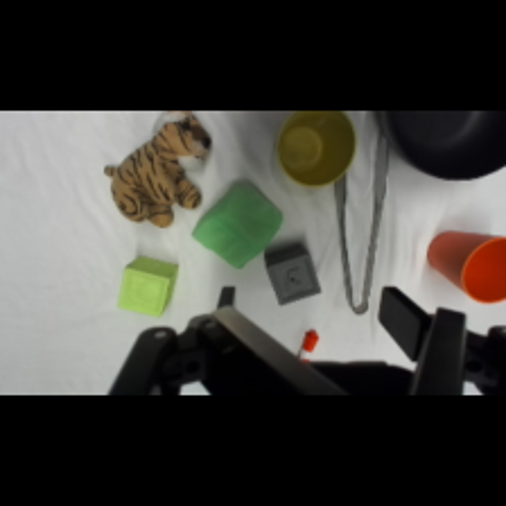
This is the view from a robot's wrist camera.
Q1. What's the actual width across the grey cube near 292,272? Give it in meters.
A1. 0.053 m

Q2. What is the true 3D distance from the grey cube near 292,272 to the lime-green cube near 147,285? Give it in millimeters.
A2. 179 mm

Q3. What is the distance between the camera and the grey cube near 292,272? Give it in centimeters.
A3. 33.7 cm

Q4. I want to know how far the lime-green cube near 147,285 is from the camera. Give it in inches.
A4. 13.3 in

